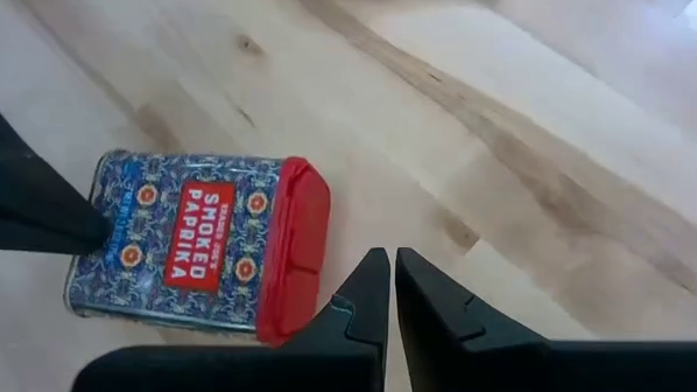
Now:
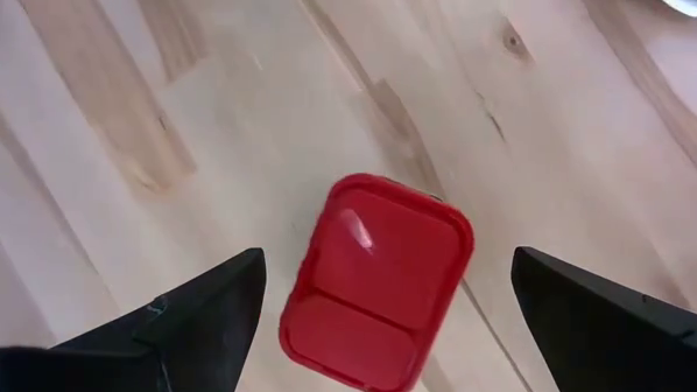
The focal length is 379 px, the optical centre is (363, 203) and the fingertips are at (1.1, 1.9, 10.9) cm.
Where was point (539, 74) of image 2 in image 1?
[275, 64]
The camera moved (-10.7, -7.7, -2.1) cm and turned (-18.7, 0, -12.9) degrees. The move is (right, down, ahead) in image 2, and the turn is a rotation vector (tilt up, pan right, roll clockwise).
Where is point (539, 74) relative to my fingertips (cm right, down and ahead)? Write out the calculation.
In image 1: (275, 64)
Lens distortion: small
With the camera's turn undone = (275, 64) rotated by (18.7, 0, 12.9) degrees = (312, -123)
Shift in x = 312 - 539 = -227 px
Pixels from centre = 312 - 363 = -51 px
Depth = (focal length × move right - pixels from centre × move ahead) / shift = (379 × (-10.7) - (-51) × (-2.1)) / (-227) = (-4055.3 - 107.1) / (-227) = -4162.4 / (-227) = 18.3 cm
Right of the camera = (x - centre x) × depth / focal length = (539 - 363) × 18.3 / 379 = 8.5 cm
Down from the camera = (y - centre y) × depth / focal length = (74 - 203) × 18.3 / 379 = -6.2 cm
From the fingertips = (right, down, depth) - fingertips = (8.5, -6.2, 18.3) - (1.1, 1.9, 10.9) = (7.4, -8.1, 7.4) cm
Between the fingers? no
